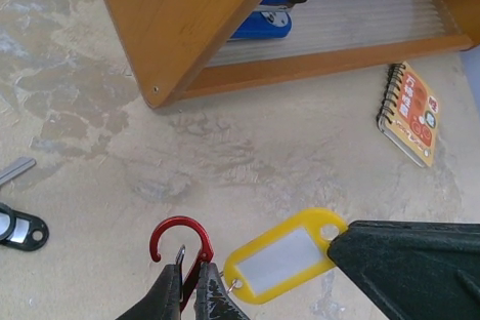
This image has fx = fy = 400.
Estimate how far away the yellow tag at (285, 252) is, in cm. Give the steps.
True size ≈ 2.1 cm
Edge pixels: (272, 229), (302, 283)
Size in the image = √((302 − 272)² + (283 − 229)²) = 62 px
Depth = focal length × true size / size in the image = 400 × 2.1 / 62 = 13.5 cm
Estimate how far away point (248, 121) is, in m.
0.338
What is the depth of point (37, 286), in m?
0.232
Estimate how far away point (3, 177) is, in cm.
23.5
